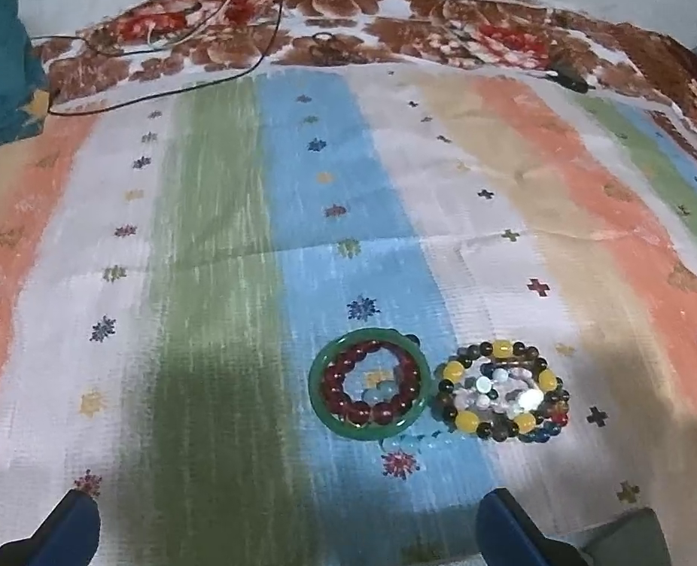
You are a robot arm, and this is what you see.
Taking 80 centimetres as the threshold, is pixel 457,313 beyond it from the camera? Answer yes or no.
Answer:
no
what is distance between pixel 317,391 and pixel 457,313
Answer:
11.9 centimetres
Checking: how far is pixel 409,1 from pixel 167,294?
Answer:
78.7 centimetres
